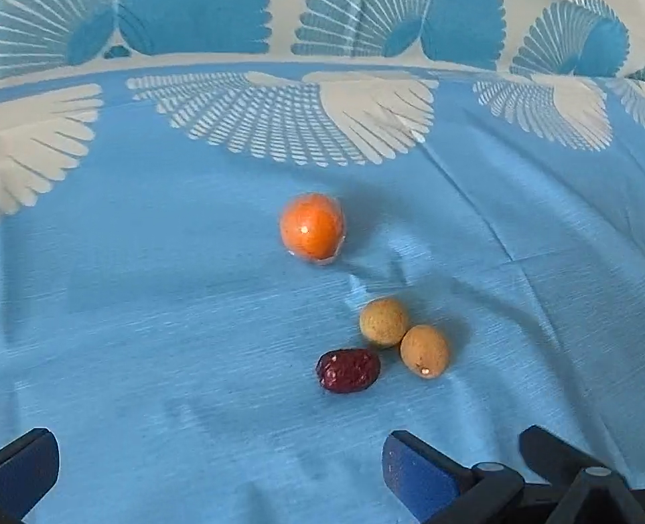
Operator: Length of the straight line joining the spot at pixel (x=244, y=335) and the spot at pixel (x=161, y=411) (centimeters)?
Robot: 6 cm
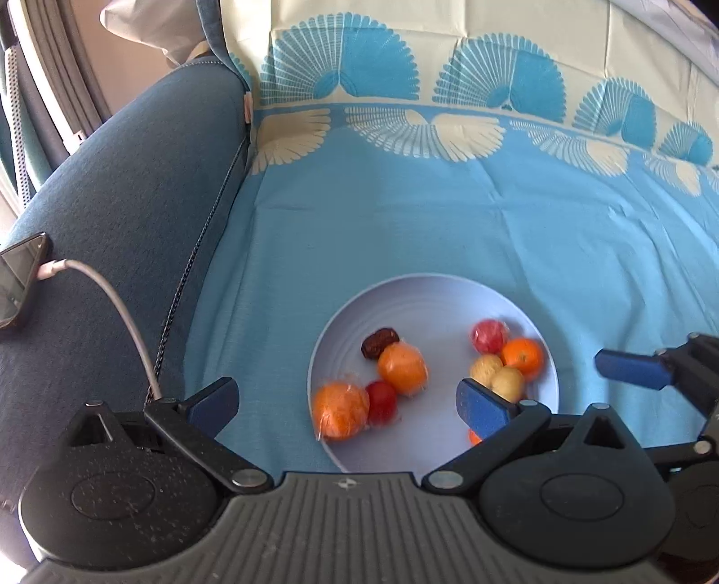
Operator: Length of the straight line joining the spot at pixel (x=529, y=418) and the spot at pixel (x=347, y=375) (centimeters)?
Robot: 18 cm
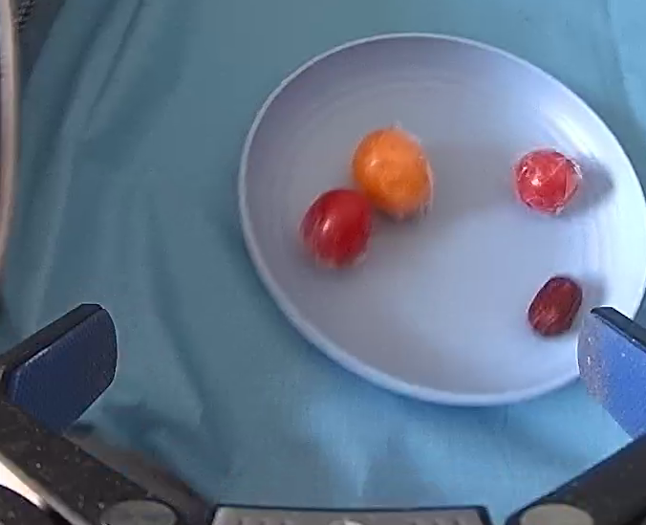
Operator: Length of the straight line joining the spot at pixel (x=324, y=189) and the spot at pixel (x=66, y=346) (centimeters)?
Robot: 22 cm
